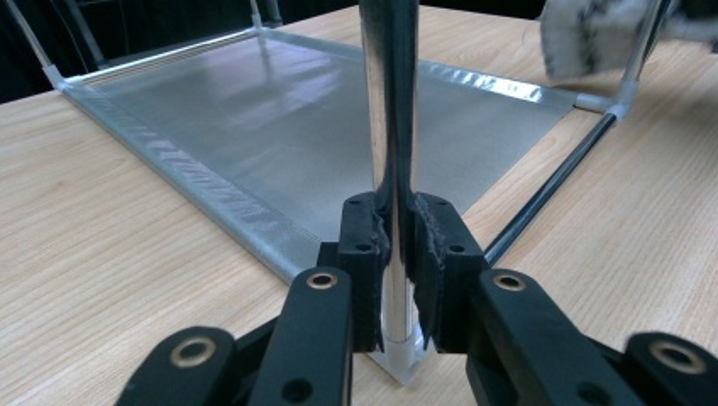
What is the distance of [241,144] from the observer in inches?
11.37

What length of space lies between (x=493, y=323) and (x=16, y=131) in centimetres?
45.9

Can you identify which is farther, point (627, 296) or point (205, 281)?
point (205, 281)

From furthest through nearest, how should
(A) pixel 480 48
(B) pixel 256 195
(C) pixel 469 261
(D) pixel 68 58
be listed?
(D) pixel 68 58, (A) pixel 480 48, (B) pixel 256 195, (C) pixel 469 261

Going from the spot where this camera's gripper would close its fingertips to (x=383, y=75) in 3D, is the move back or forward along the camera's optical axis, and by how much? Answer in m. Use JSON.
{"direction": "back", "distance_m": 0.040}

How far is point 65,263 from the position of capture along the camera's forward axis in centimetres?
20.3

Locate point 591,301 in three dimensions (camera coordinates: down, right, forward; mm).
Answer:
(43, 100, 157)

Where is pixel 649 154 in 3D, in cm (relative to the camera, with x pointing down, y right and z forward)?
(-3.2, 18.8, 23.7)

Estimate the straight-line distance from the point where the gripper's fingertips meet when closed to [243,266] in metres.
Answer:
0.107

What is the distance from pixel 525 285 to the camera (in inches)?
2.75

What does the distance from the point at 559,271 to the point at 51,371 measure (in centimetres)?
22.7

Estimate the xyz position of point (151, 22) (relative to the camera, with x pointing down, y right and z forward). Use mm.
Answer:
(-778, -895, 1567)

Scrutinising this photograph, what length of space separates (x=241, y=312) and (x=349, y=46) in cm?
37.8

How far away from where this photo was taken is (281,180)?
0.811ft

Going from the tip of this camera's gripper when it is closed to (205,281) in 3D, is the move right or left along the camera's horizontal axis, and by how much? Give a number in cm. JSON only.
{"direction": "left", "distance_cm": 8.7}

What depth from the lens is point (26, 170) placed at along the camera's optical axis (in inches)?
11.34

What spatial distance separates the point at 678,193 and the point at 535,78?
0.587ft

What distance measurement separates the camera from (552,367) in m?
0.050

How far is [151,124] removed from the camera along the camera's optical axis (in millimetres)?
329

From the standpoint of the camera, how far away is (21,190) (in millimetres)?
265

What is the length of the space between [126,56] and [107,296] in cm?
171.9

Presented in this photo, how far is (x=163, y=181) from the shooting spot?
0.259 m

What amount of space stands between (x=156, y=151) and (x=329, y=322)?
28.2 cm

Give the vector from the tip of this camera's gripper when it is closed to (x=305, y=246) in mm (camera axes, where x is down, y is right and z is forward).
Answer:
(15, -38, 83)

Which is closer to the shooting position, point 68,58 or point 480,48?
point 480,48

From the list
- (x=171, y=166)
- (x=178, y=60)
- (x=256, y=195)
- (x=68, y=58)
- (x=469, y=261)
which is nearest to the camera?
(x=469, y=261)

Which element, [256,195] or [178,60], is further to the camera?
[178,60]
